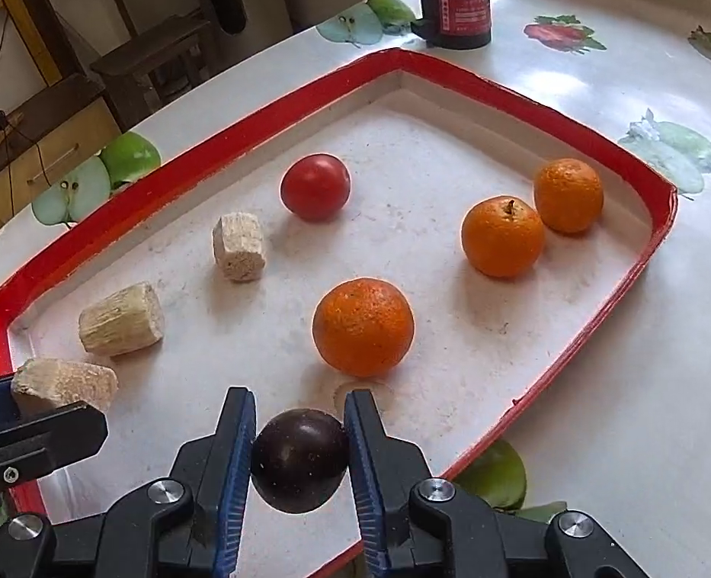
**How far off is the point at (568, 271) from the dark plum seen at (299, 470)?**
14.8 cm

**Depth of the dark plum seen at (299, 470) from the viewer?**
10.9 cm

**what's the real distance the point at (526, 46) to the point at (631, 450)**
31.6 cm

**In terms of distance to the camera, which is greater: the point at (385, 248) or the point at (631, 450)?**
the point at (385, 248)

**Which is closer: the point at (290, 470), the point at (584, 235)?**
the point at (290, 470)

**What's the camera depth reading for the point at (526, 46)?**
33.0 cm

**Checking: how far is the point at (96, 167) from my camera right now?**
26.9 cm

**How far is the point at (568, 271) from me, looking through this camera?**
19.5 cm

